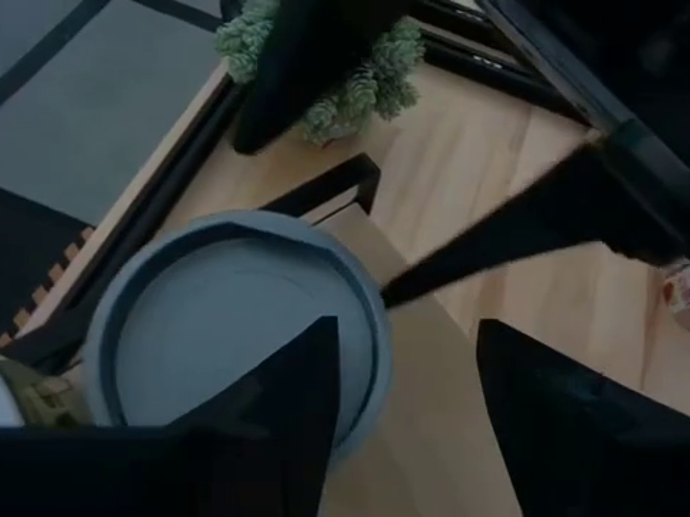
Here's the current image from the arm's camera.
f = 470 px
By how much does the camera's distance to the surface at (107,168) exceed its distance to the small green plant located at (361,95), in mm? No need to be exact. 1032 millimeters farther.
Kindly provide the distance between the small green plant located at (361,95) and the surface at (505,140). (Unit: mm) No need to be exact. It comes to 182 millimeters.
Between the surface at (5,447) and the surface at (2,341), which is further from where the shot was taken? My answer is the surface at (2,341).
